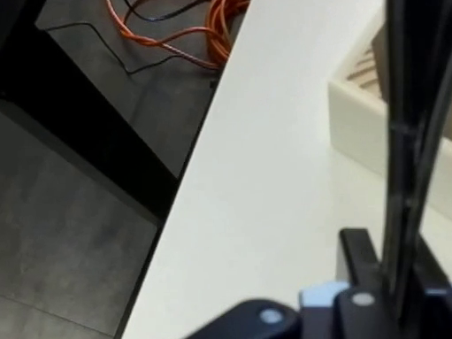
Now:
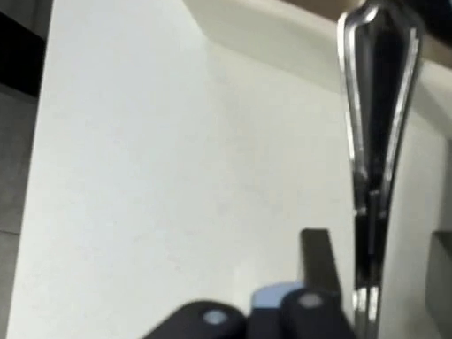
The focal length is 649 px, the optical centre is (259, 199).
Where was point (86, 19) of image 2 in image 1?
[236, 116]
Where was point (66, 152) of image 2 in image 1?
[198, 217]
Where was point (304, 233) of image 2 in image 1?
moved
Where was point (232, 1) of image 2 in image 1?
[374, 114]
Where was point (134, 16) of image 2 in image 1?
[275, 120]
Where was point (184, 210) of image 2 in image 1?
[287, 282]
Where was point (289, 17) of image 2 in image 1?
hidden
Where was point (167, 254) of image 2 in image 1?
hidden
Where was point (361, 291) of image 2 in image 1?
out of view
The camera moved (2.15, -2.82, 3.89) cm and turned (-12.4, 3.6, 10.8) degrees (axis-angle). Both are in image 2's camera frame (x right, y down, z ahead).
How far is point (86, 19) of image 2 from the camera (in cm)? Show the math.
Match in image 1: (236, 116)
Lens distortion: small
Corrected for the turn = (236, 116) rotated by (12.4, -3.6, -10.8) degrees = (163, -23)
Disparity in x = 163 - 86 = 77 px
Pixels from centre = 163 - 259 = -96 px
Depth = (focal length * move right - pixels from centre * move ahead) / disparity = (649 * 2.15 - (-96) * 3.89) / 77 = (1395.35 - (-373.44)) / 77 = 1768.79 / 77 = 23.0 cm
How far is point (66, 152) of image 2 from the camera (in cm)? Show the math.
Match in image 1: (198, 217)
Lens distortion: small
Corrected for the turn = (198, 217) rotated by (12.4, -3.6, -10.8) degrees = (146, 91)
Disparity in x = 146 - 66 = 80 px
Pixels from centre = 146 - 259 = -113 px
Depth = (focal length * move right - pixels from centre * move ahead) / disparity = (649 * 2.15 - (-113) * 3.89) / 80 = (1395.35 - (-439.57)) / 80 = 1834.92 / 80 = 22.9 cm
